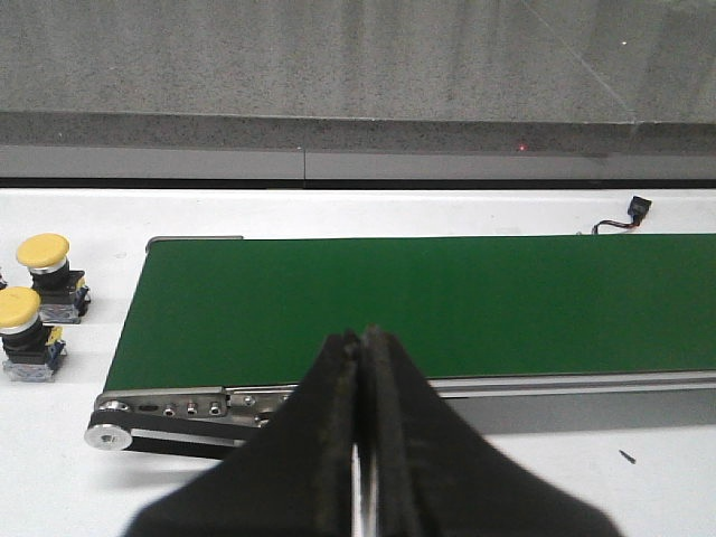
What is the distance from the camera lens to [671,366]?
0.390m

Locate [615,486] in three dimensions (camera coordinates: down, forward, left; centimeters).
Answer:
(17.1, 39.7, -18.3)

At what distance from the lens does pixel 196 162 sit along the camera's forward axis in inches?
24.62

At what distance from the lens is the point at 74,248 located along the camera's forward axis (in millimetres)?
550

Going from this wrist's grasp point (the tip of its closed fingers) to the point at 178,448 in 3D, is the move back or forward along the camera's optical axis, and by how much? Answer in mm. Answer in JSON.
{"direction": "forward", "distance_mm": 242}

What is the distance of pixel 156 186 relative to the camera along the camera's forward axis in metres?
0.639

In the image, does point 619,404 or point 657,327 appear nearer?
point 657,327

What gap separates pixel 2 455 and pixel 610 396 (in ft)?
1.503

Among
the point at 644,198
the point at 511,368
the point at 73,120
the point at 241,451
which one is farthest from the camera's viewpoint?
the point at 644,198

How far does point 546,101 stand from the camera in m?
0.650

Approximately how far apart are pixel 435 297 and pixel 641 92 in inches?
17.50

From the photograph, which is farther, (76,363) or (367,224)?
(367,224)

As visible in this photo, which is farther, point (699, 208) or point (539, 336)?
point (699, 208)

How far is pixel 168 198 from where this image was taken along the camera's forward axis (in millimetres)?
623

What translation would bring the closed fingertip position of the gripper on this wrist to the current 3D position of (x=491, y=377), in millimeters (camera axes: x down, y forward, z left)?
(57, 262, -91)

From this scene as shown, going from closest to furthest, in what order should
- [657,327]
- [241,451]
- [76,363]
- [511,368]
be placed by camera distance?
[241,451]
[511,368]
[657,327]
[76,363]

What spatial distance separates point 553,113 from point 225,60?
0.399 meters

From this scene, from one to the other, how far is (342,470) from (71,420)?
41.6 cm

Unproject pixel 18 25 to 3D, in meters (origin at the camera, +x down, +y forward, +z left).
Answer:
(-0.294, 0.742, 0.454)

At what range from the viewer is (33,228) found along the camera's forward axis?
1.869 ft

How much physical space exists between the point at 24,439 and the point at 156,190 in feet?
1.020

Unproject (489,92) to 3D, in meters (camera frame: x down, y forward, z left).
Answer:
(-0.183, 0.661, -0.156)

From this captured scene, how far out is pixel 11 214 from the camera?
58.5 cm

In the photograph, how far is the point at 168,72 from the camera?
656mm

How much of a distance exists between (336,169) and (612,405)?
1.230 ft

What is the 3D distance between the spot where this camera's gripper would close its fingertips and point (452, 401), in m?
0.350

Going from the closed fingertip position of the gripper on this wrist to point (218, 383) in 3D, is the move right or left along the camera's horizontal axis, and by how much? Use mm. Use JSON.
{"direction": "left", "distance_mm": 91}
